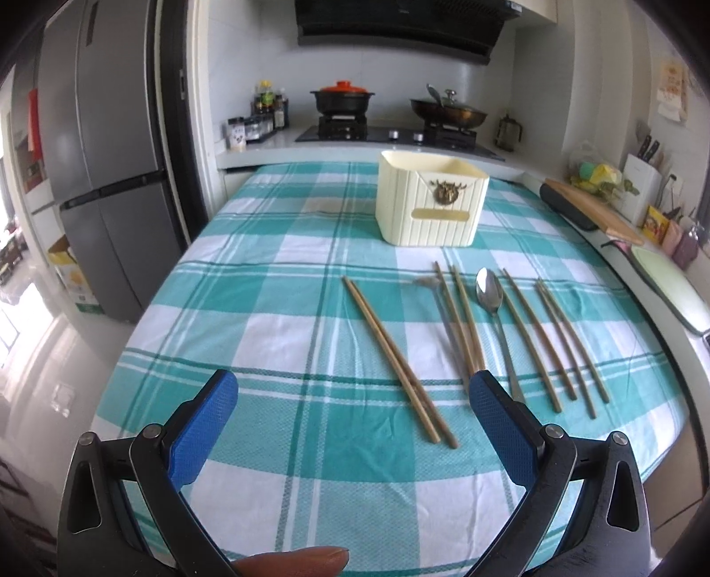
Query: Please report the distance between the lens and the cloth located at (275, 320).
Result: 30 cm.
Query: What's the distance to the fork located at (432, 289) from the camera position?
Result: 35 cm.
Query: Give me the direct distance from the fork located at (432, 289) to the spot at (457, 232).
Result: 13 cm.
